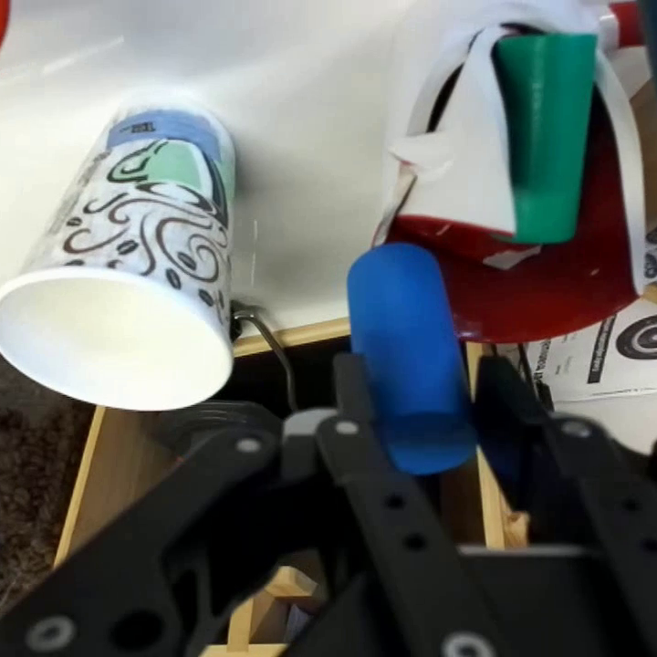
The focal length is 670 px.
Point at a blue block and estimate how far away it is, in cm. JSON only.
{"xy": [407, 338], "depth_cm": 17.2}
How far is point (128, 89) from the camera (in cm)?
28.9
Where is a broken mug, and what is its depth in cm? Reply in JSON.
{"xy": [608, 246], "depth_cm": 22.1}
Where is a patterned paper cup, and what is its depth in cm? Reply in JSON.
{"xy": [138, 275], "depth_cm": 21.6}
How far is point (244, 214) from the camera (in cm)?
34.3
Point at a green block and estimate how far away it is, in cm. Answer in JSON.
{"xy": [547, 137], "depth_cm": 19.9}
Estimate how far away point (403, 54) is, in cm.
24.9
